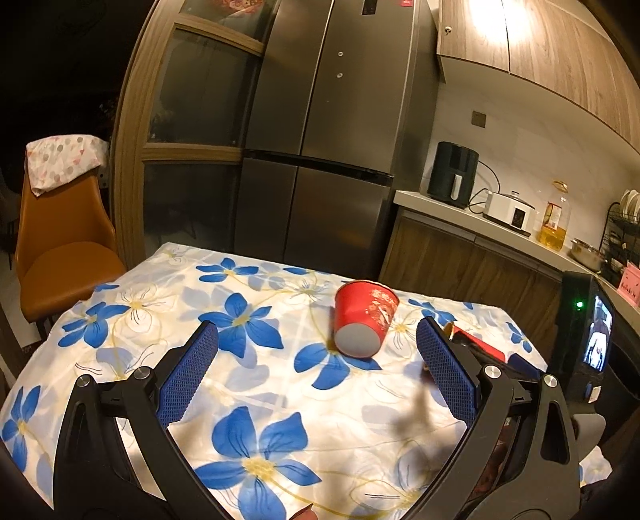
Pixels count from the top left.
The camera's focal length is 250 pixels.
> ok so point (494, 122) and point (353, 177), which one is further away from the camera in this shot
Point (494, 122)
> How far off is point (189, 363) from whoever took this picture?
Approximately 3.1 in
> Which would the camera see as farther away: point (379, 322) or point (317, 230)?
Point (317, 230)
